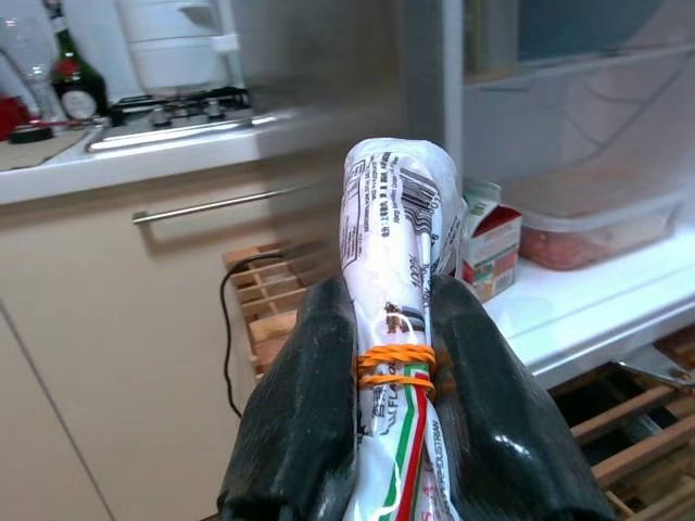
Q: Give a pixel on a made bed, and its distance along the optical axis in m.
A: I can't answer that: there isn't a made bed in the photo.
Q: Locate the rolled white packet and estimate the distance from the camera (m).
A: (393, 218), 0.09 m
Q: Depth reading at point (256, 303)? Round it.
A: It's roughly 0.50 m from the lens.
